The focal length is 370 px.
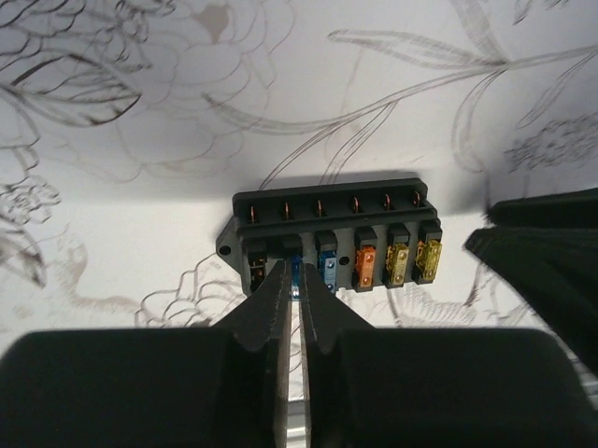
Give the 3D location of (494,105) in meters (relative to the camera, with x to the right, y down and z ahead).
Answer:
(0.093, -0.057, 0.172)

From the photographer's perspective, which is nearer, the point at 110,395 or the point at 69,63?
the point at 110,395

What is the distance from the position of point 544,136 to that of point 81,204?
22.5 centimetres

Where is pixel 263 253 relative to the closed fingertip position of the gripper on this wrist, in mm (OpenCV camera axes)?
(-9, -6, 4)

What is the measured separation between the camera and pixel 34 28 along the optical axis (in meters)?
0.128

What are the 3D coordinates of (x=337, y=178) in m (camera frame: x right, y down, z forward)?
(0.018, -0.022, 0.176)

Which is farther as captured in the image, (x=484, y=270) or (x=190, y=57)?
(x=484, y=270)

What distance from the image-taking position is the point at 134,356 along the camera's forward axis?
0.033m

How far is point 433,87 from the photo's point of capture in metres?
0.163

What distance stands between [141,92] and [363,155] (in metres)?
0.099

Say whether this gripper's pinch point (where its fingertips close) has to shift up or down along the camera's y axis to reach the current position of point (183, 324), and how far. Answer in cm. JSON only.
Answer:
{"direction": "down", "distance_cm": 3.7}

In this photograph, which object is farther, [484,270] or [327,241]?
[484,270]

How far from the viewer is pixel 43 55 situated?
0.132 m

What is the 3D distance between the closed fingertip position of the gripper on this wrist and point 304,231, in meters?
0.019

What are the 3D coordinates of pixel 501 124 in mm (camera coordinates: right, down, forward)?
(99, -49, 177)

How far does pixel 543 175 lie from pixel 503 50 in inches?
2.95

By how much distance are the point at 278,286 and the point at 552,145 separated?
16.7cm

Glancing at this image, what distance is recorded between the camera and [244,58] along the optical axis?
144 mm

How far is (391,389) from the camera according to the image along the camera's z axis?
0.031 meters

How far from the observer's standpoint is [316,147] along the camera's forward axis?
0.547 ft

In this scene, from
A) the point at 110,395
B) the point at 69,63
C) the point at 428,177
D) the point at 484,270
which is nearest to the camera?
the point at 110,395

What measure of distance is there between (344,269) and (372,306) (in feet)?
0.205

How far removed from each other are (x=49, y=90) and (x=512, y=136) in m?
0.207

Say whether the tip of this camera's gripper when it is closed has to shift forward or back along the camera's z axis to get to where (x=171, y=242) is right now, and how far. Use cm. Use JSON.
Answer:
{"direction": "forward", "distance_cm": 2.7}

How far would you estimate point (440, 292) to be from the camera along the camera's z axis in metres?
0.225

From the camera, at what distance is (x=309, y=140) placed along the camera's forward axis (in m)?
0.165

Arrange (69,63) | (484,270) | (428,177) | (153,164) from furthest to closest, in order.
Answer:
(484,270) > (428,177) > (153,164) > (69,63)
